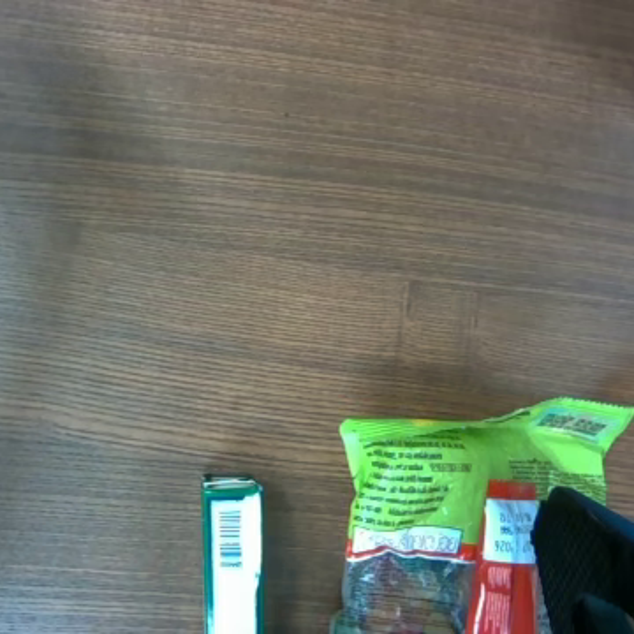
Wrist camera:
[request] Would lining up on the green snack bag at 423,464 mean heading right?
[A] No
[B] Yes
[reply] B
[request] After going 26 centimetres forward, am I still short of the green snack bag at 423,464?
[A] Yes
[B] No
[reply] B
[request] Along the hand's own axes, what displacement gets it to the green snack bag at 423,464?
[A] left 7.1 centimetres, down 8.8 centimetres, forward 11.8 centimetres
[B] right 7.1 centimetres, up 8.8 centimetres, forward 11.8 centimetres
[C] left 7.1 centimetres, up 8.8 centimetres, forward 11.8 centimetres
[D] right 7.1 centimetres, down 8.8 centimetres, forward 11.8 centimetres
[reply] D
